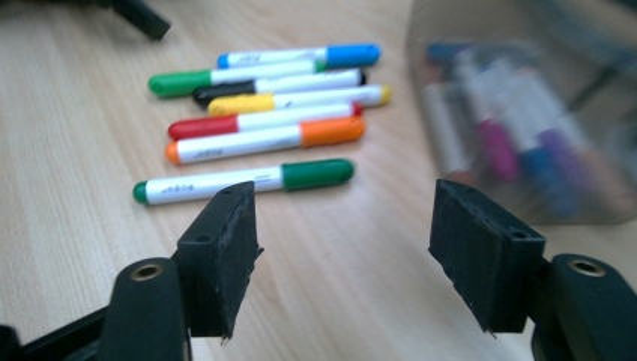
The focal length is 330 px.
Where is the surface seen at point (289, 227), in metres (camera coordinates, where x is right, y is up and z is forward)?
(-0.017, -0.029, 0.198)

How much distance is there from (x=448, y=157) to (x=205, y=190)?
156 millimetres

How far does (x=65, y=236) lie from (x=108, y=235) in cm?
2.4

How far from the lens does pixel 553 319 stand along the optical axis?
6.5 centimetres

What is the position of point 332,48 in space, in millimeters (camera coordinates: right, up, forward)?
(12, 109, 271)

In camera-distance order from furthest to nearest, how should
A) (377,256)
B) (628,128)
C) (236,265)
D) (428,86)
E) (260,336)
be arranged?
(428,86) > (377,256) > (260,336) > (628,128) > (236,265)

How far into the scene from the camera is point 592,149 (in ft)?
0.396

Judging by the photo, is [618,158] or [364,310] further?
[364,310]

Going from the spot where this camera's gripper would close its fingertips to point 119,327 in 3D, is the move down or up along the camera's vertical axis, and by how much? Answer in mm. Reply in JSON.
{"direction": "down", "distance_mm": 17}

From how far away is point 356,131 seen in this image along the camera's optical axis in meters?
0.228

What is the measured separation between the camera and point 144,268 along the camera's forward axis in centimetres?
6.7

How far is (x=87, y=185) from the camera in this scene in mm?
207

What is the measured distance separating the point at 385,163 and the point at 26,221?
0.226 m

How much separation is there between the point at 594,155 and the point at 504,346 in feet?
0.346

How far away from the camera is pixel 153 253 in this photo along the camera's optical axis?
18.5 centimetres

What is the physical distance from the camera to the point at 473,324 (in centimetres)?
17.3

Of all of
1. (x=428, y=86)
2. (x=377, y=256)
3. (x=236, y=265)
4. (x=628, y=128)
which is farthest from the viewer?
(x=428, y=86)

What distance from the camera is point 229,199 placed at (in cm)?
8.9

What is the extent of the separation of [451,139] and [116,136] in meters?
0.233

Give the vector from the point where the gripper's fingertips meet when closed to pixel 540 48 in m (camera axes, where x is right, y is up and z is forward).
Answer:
(0.070, 0.053, 0.002)

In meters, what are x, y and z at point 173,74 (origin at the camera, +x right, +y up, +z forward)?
(-0.109, 0.080, 0.244)

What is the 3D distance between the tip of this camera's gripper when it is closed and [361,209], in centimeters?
9.8

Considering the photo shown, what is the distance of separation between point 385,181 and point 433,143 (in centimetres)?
4.8

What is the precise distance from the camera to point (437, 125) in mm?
231

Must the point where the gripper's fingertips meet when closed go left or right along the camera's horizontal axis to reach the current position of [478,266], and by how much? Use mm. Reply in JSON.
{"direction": "right", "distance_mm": 30}

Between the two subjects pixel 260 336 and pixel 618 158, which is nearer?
pixel 618 158

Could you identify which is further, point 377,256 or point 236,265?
point 377,256
